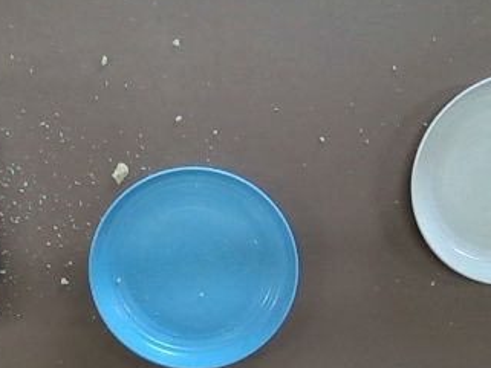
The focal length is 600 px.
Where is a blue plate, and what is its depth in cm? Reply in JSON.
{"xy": [195, 255], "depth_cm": 57.4}
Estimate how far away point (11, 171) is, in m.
0.569
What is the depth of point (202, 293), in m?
0.582
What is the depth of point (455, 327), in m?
0.589
